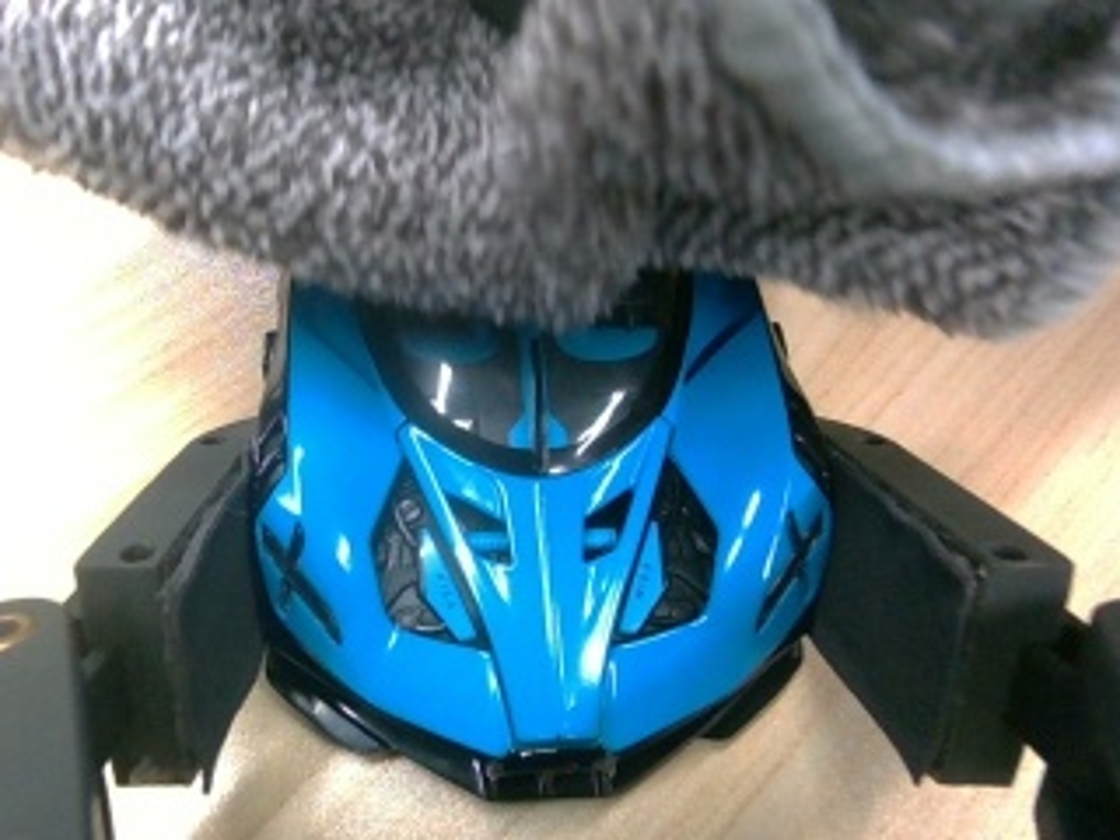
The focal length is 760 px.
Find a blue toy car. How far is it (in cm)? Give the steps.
Location: (544, 498)
Edge pixels: (257, 545), (827, 528)
Apparent size = √((827 - 257)² + (545 - 528)²) = 570 px
Real size ≈ 5.7 cm
Depth = focal length · real size / apparent size = 760 · 5.7 / 570 = 7.6 cm
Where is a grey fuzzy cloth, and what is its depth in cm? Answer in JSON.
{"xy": [915, 155], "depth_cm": 6.0}
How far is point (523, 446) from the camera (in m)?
0.078
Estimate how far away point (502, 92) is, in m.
0.074
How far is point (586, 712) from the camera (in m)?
0.071
